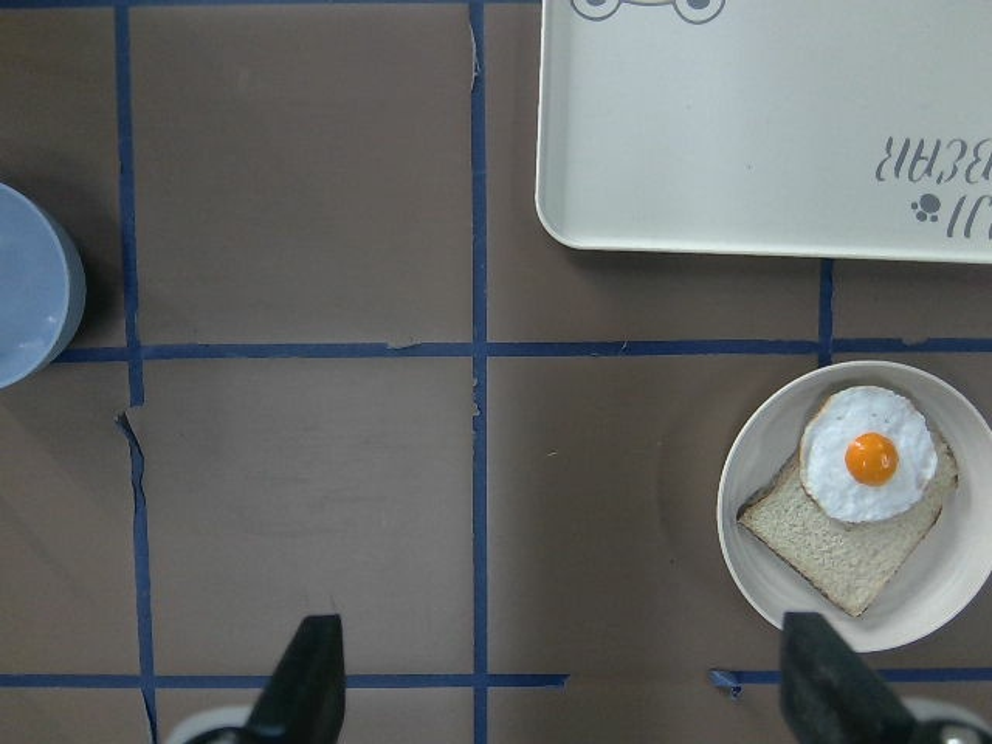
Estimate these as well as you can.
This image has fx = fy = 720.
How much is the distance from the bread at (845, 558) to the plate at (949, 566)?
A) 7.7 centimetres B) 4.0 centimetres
A

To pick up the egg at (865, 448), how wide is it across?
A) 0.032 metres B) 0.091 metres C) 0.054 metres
B

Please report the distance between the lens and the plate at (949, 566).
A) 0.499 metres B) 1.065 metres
A

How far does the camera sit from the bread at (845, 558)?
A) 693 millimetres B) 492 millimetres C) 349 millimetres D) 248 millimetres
B

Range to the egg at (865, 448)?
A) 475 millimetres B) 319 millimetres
A

